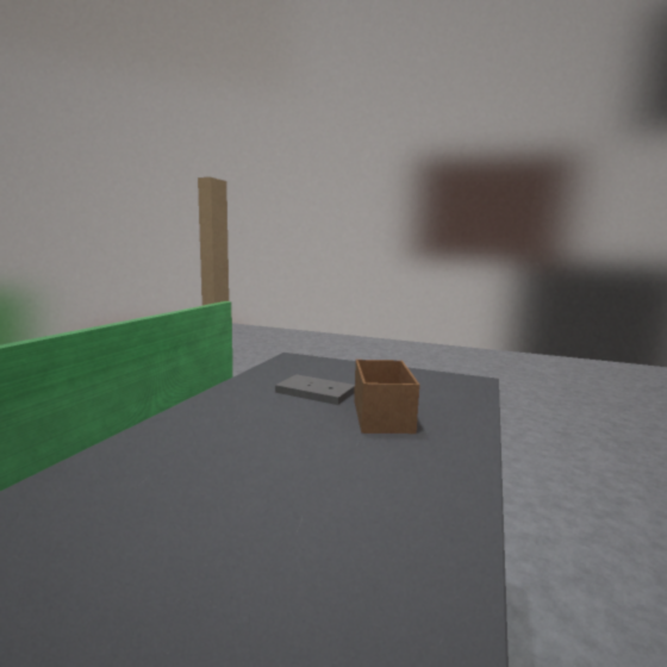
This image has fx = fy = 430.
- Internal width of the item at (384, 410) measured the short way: 8 centimetres
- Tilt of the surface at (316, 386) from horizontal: 1 deg
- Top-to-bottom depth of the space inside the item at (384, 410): 8 centimetres
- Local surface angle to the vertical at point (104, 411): 0 deg
